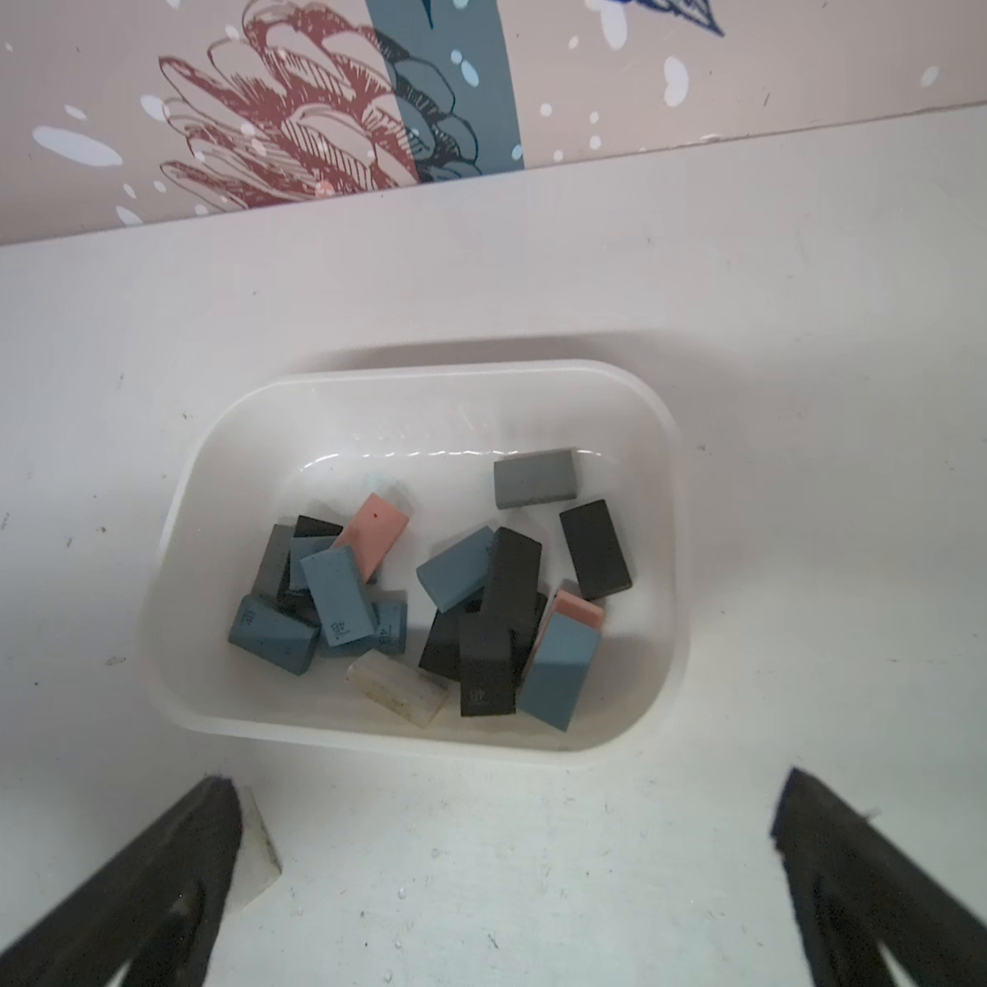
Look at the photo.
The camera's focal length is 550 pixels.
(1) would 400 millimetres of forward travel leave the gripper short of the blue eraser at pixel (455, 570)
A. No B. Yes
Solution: A
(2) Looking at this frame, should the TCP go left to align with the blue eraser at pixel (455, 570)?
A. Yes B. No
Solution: A
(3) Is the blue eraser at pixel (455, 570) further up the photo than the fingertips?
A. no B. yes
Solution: B
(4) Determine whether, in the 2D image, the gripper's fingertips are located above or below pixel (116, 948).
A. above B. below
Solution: A
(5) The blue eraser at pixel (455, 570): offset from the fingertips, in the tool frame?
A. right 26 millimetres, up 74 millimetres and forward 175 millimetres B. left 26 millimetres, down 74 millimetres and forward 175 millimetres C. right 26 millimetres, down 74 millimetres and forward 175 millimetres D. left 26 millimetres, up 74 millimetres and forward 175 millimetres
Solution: B
